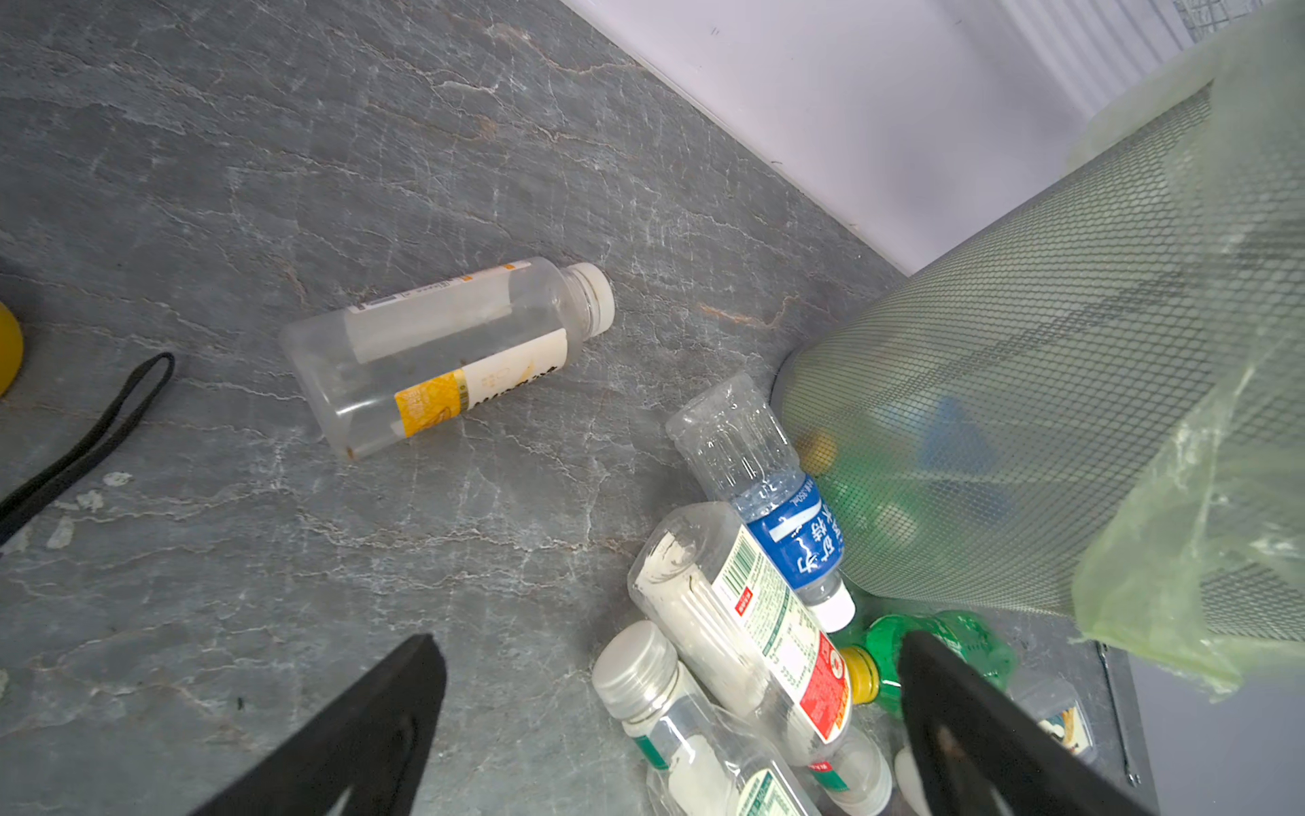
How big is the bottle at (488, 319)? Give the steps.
Real size ~ 14.9 cm
Endpoints: (307, 399), (600, 271)
Size in pixels = sqrt((600 - 307)**2 + (399 - 271)**2) = 320 px
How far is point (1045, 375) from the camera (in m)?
0.203
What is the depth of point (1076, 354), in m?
0.193
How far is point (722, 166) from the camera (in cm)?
42.5
